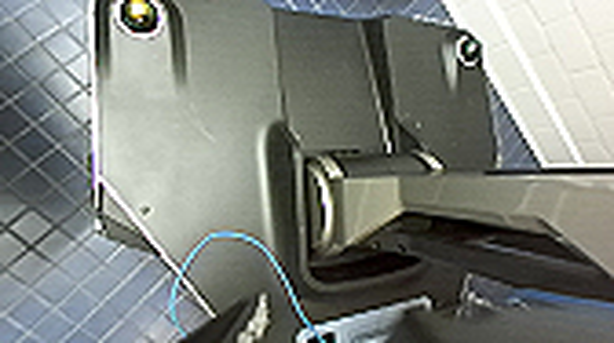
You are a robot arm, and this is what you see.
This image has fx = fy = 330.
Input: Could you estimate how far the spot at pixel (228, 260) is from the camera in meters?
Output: The spot at pixel (228, 260) sits about 0.39m away.
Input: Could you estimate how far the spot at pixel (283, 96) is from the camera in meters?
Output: The spot at pixel (283, 96) sits about 0.49m away.
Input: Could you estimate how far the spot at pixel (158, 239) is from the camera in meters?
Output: The spot at pixel (158, 239) sits about 0.37m away.
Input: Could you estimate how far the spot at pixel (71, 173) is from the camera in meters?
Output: The spot at pixel (71, 173) sits about 0.61m away.
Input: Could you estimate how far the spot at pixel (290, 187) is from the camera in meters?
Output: The spot at pixel (290, 187) sits about 0.40m away.
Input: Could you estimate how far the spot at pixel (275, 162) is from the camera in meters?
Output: The spot at pixel (275, 162) sits about 0.42m away.
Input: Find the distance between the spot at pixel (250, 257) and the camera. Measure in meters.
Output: Depth: 0.40m.
